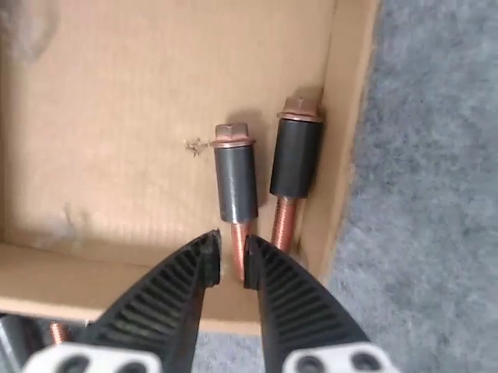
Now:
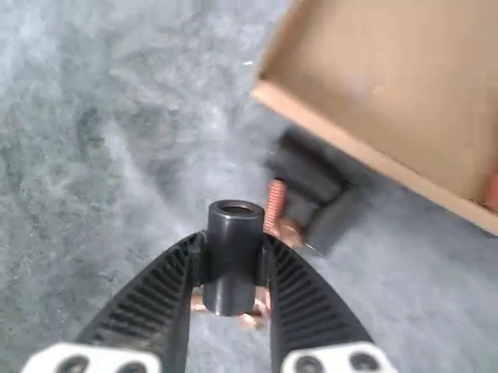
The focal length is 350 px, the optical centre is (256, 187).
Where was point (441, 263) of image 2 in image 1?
[233, 340]
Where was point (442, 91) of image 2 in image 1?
[156, 197]
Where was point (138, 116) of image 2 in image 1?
out of view
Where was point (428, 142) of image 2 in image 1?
[164, 244]
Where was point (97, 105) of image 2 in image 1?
out of view
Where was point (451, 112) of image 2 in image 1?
[172, 211]
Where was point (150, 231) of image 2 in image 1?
out of view
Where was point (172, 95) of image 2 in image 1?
out of view
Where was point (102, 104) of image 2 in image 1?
out of view
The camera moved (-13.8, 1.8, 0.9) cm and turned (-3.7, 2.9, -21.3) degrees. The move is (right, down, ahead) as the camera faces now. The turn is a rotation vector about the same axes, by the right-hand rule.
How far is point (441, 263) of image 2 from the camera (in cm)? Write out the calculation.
Same point in image 1: (233, 340)
Lens distortion: small
With the camera's turn undone = (233, 340) rotated by (3.7, -2.9, 21.3) degrees = (167, 294)
Disparity in x = 167 − 441 = -274 px
Pixels from centre = 167 − 256 = -89 px
Depth = (focal length × move right − pixels from centre × move ahead) ÷ disparity = (350 × (-13.8) − (-89) × 0.9) ÷ (-274) = (-4830 − (-80.1)) ÷ (-274) = -4749.9 ÷ (-274) = 17.3 cm
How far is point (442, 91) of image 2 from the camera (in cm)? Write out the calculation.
Same point in image 1: (156, 197)
Lens distortion: small
With the camera's turn undone = (156, 197) rotated by (3.7, -2.9, 21.3) degrees = (144, 134)
Disparity in x = 144 − 442 = -298 px
Pixels from centre = 144 − 256 = -112 px
Depth = (focal length × move right − pixels from centre × move ahead) ÷ disparity = (350 × (-13.8) − (-112) × 0.9) ÷ (-298) = (-4830 − (-100.8)) ÷ (-298) = -4729.2 ÷ (-298) = 15.9 cm
